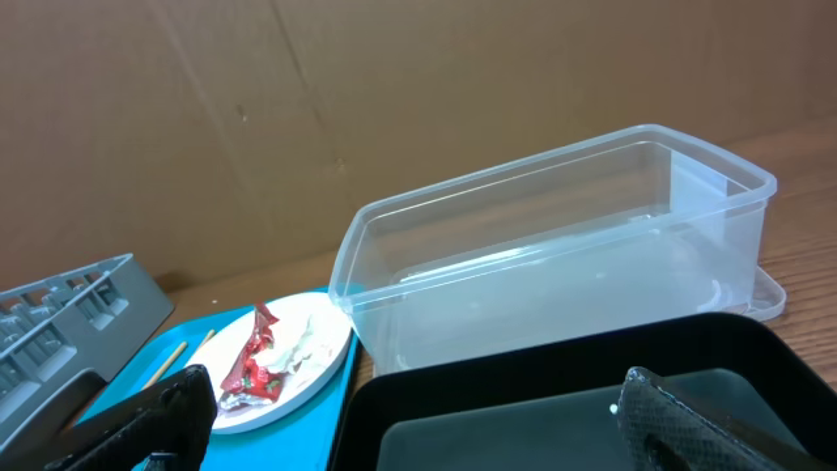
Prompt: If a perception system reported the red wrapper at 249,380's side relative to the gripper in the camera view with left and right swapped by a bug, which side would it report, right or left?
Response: right

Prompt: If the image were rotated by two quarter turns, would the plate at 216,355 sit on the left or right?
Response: right

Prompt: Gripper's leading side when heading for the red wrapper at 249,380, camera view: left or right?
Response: left

